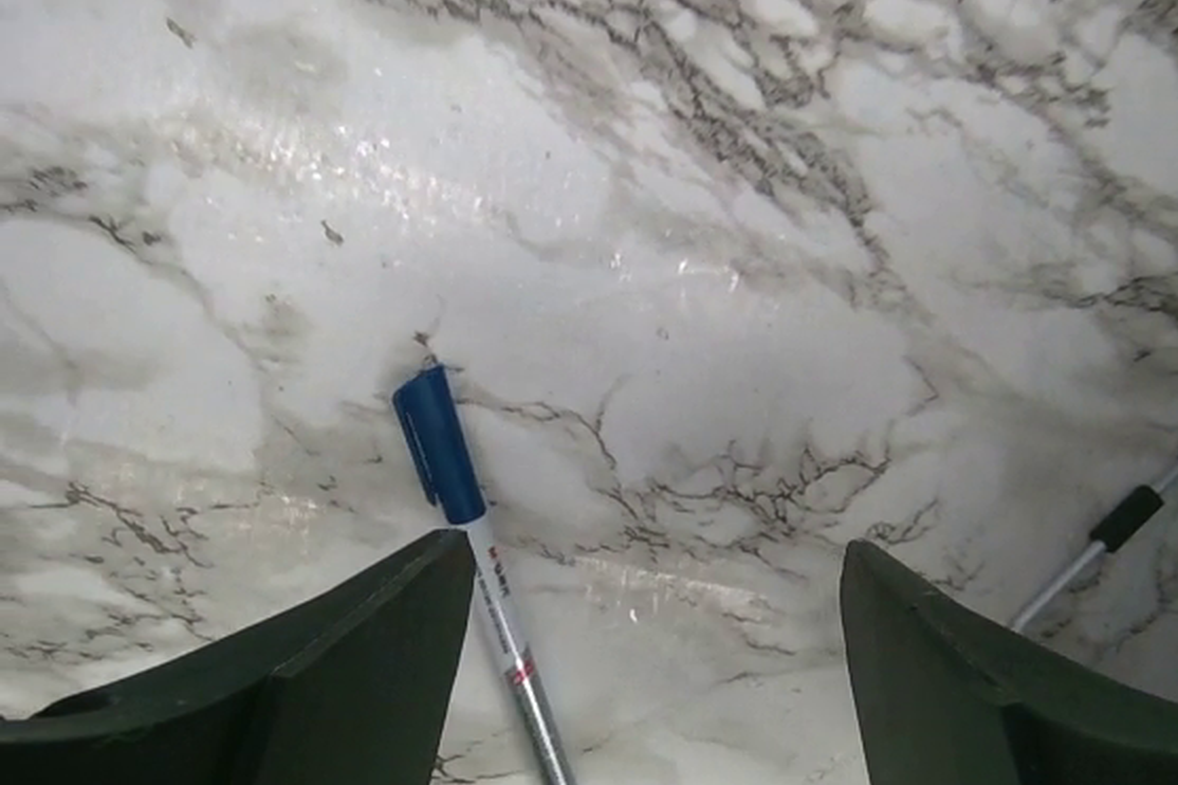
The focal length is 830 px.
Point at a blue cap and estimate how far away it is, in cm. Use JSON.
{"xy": [426, 407], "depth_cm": 21.7}
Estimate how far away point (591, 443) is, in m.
0.238
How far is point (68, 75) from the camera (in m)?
0.186
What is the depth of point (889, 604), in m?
0.119
